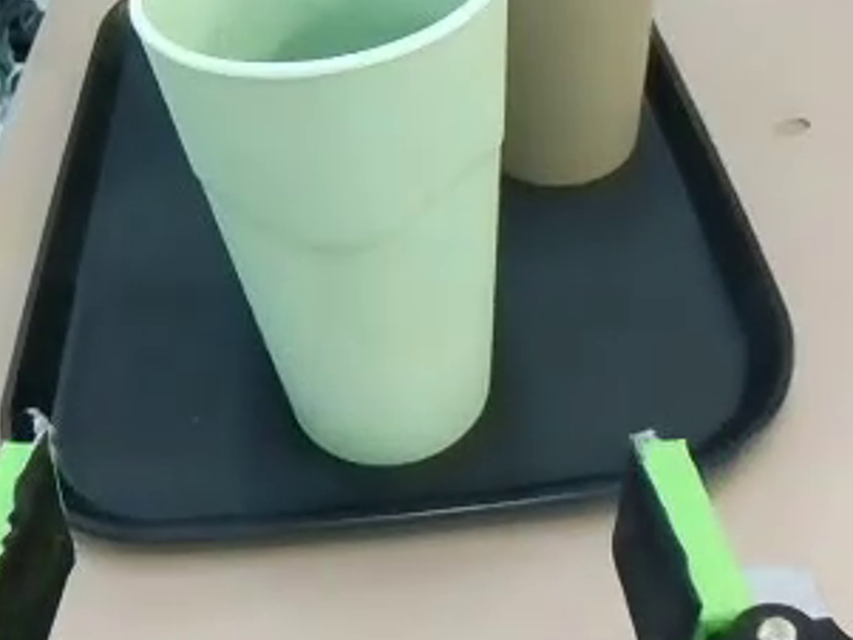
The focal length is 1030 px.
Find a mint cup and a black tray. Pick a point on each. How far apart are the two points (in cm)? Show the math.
Mint cup: at (321, 24), depth ≈ 28.2 cm
Black tray: at (641, 315), depth ≈ 33.9 cm
Difference in the image plane ≈ 14.2 cm
Depth difference = 33.9 - 28.2 = 5.7 cm
Distance = √(difference in the image plane² + depth difference²) = √(14.2² + 5.7²) = 15.3 cm
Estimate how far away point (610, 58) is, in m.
0.35
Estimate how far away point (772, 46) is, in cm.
44.0
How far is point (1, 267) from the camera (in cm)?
40.6
